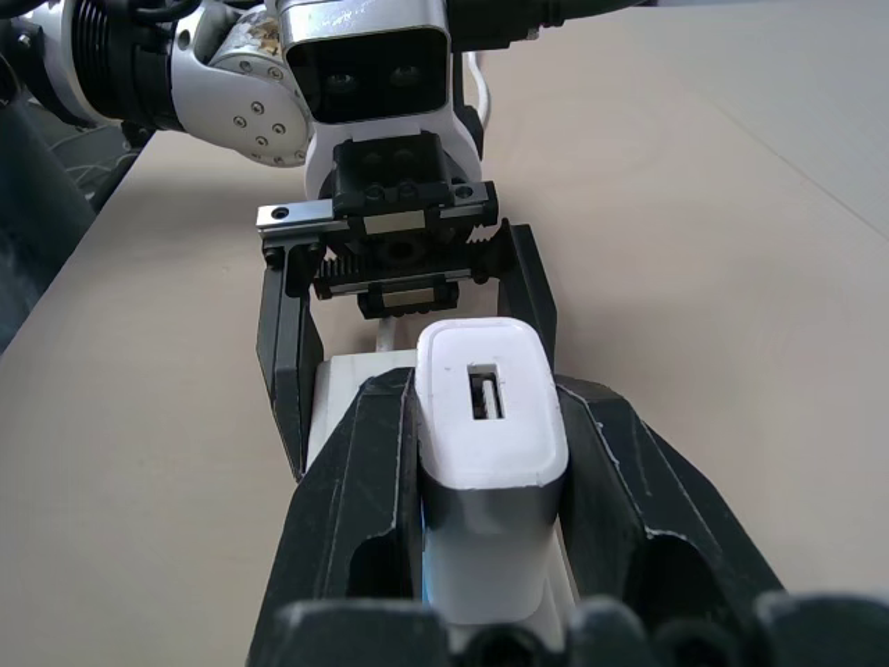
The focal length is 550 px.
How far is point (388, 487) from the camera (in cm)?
6.2
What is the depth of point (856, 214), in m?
0.260
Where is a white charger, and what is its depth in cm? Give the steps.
Location: (492, 431)
Endpoints: (424, 474), (565, 466)
Size in pixels = sqrt((565 - 424)**2 + (474 - 466)**2) = 141 px
Actual size ~ 2.0 cm
Depth = focal length * actual size / size in pixels = 550 * 2.0 / 141 = 7.8 cm
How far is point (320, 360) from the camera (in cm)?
15.4
